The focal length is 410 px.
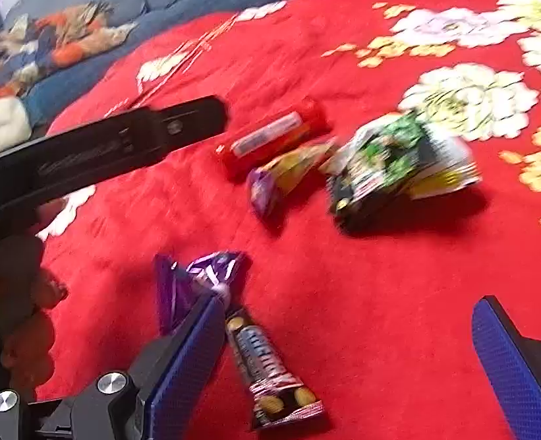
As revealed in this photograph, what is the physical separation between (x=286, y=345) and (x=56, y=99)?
1.908 metres

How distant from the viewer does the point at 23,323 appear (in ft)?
0.486

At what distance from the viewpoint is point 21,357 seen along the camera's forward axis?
0.144 meters

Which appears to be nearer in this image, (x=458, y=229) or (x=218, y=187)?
(x=458, y=229)

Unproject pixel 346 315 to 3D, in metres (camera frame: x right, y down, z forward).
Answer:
(0.037, 0.047, 0.193)

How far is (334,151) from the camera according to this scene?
0.901 ft

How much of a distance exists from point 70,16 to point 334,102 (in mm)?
2142

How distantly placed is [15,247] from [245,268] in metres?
0.135

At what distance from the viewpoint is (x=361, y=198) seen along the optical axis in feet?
0.706

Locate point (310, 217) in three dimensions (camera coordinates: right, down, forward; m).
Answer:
(0.025, -0.002, 0.253)

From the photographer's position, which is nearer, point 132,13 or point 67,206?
point 67,206

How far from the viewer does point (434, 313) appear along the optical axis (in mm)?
175

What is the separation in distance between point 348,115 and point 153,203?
17.9cm

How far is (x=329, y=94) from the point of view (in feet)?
1.166

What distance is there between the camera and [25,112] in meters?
1.694

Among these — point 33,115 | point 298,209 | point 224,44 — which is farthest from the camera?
point 33,115

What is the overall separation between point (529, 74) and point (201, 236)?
29.6cm

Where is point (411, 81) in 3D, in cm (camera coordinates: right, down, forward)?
(12.2, -12.3, 32.8)

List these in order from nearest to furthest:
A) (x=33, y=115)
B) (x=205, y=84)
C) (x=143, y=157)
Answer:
(x=143, y=157) → (x=205, y=84) → (x=33, y=115)

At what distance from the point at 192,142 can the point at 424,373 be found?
143mm

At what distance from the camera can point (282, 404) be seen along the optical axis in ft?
0.515

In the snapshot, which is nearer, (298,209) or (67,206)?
(298,209)

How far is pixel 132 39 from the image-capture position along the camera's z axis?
1751mm
